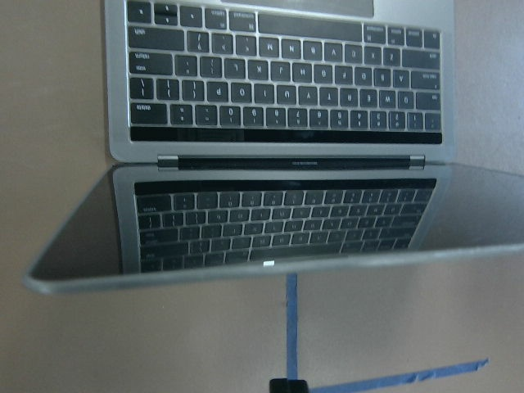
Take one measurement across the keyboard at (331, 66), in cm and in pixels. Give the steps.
Actual span ≈ 27.6 cm
Endpoints: (129, 70), (441, 64)
Span in pixels = √((441 − 129)² + (70 − 64)²) = 312 px
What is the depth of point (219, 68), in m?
0.30
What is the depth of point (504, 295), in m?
0.39
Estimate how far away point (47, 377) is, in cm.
28.1
